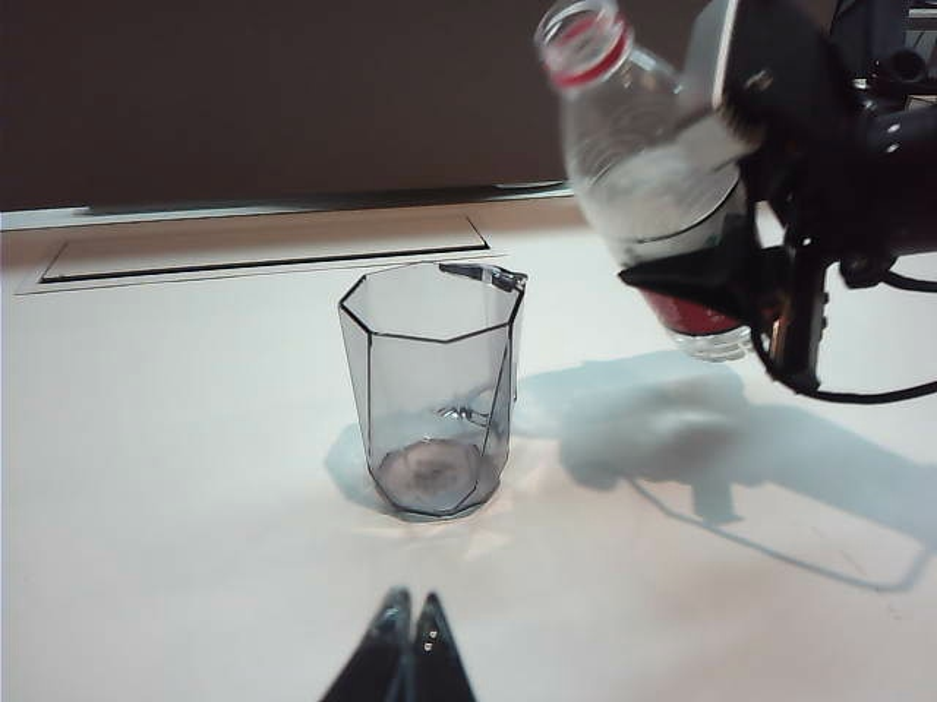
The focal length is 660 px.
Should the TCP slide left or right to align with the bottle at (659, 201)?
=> right
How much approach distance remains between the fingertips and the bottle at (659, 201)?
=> 8.4 inches
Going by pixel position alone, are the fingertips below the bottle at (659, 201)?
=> yes
